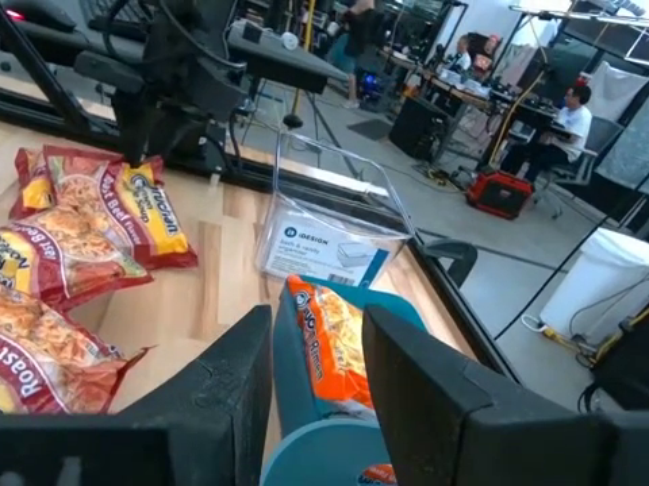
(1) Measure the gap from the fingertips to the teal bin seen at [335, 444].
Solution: Roughly 4.2 in.
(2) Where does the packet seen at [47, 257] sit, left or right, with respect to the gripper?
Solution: Left.
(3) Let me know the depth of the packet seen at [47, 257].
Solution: Roughly 11.9 in.
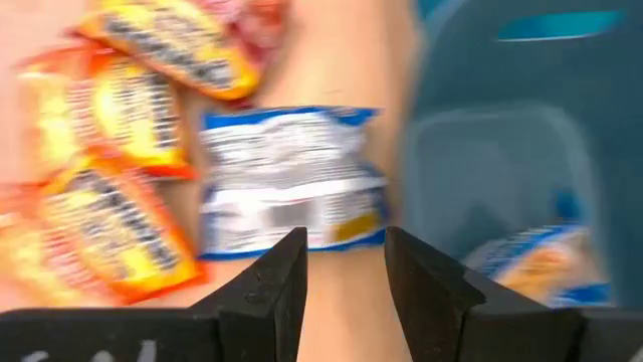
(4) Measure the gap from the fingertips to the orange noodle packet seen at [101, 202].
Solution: Roughly 6.5 in.
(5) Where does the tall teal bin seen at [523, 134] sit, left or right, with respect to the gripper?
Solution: Right.
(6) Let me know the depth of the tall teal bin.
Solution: Roughly 10.2 in.
